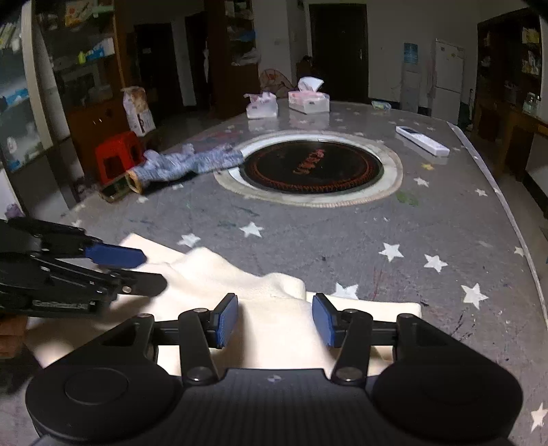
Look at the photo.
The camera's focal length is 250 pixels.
(1) Estimate, in the real 3D scene, the distance from the red stool at pixel 118,154 to the spot at pixel 369,297. Answer in cm.
Solution: 197.2cm
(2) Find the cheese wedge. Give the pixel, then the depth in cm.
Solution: I can't answer that: there isn't a cheese wedge in the photo.
(3) Need the closer of the spot at pixel 353,155 and the spot at pixel 440,93 to the camera.
Solution: The spot at pixel 353,155
